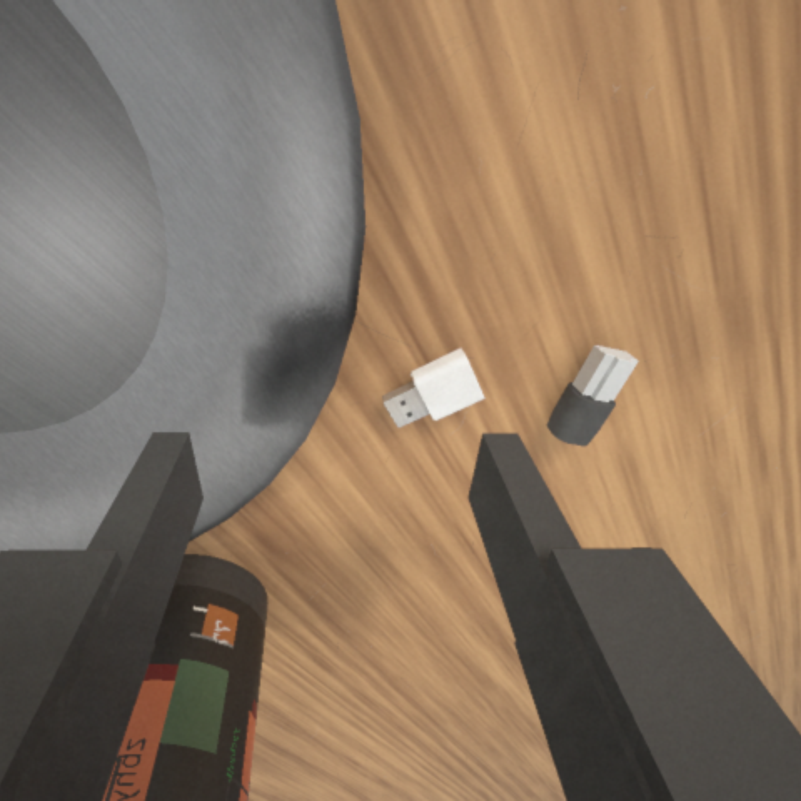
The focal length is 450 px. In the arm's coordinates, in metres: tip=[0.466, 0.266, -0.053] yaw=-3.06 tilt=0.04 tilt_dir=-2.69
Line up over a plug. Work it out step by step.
Plug: at (434, 391)
Going straight down, the gripper lands at: (332, 377)
Offset right in the image: about 0.033 m
Offset up in the image: about -0.002 m
Image right, in the arm's axes = (cos(yaw), sin(yaw)) = (cos(-3.06), sin(-3.06)) = (-0.997, -0.082)
Image up, in the arm's axes = (-sin(yaw), cos(yaw)) = (0.082, -0.997)
Move = offset right * image right + offset up * image up = 0.033 * (-0.997, -0.082) + (-0.002) * (0.082, -0.997) = (-0.033, -0.001) m
Target = tip + move = (0.466, 0.266) + (-0.033, -0.001) = (0.433, 0.265) m
Length of the move = sqrt((-0.033)^2 + (-0.001)^2) = 0.033 m
Lined up before the move (within 0.02 m)? 0.033 >= 0.02, so no
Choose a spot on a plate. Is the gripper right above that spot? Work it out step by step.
Plate: at (67, 261)
Going straight down, the gripper lands at: (332, 377)
Offset right in the image: about -0.071 m
Offset up in the image: about 0.039 m
Image right, in the arm's axes = (cos(yaw), sin(yaw)) = (cos(-3.06), sin(-3.06)) = (-0.997, -0.082)
Image up, in the arm's axes = (-sin(yaw), cos(yaw)) = (0.082, -0.997)
Move = offset right * image right + offset up * image up = -0.071 * (-0.997, -0.082) + 0.039 * (0.082, -0.997) = (0.074, -0.033) m
Target = tip + move = (0.466, 0.266) + (0.074, -0.033) = (0.540, 0.233) m
Length of the move = sqrt(0.074^2 + (-0.033)^2) = 0.081 m
Lined up (within 0.02 m)? 0.081 >= 0.02, so no
